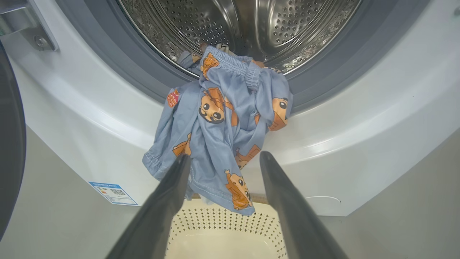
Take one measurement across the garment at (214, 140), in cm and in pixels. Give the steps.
True size ≈ 17.8 cm
Edge pixels: (196, 192), (245, 56)
Size in pixels = √((245 − 196)² + (192 − 56)²) = 145 px
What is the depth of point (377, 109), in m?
0.20
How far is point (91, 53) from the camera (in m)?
0.18
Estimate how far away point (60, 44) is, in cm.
17.5
